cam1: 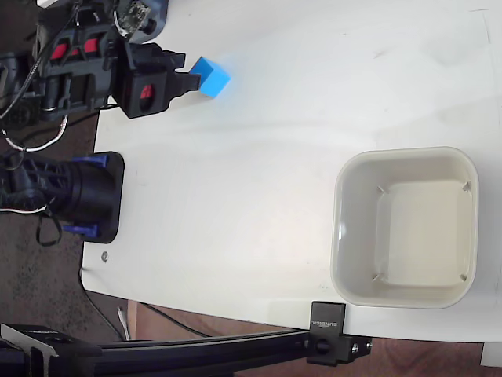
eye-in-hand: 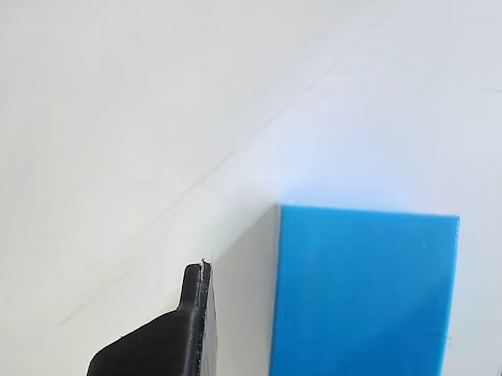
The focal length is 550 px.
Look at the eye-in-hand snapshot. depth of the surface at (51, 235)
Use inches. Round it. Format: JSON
{"estimate_in": 8}
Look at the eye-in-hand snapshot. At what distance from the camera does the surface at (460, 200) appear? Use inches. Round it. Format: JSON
{"estimate_in": 8}
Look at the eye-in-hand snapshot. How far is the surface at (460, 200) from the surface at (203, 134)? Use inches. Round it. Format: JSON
{"estimate_in": 4}
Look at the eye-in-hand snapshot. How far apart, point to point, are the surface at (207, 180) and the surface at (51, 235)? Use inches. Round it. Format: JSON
{"estimate_in": 3}
